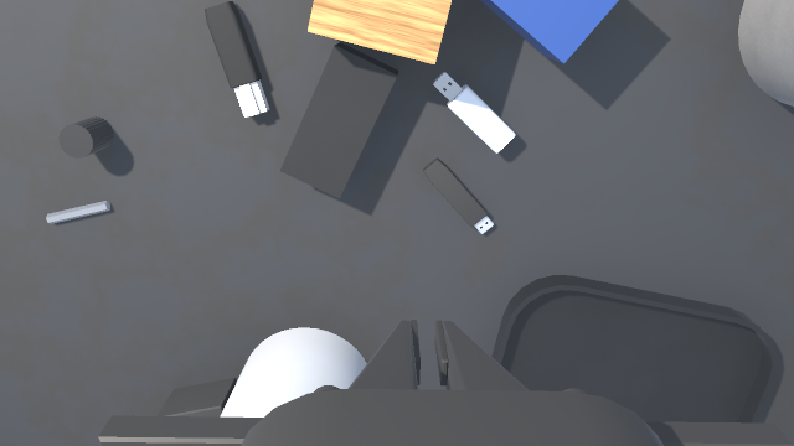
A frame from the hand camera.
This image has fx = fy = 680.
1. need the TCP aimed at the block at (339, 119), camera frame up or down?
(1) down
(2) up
2
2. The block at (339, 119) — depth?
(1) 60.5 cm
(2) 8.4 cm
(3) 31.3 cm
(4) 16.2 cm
3
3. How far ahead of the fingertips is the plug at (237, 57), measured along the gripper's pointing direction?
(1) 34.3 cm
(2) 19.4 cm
2
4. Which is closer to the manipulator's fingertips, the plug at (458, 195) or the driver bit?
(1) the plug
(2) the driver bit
1
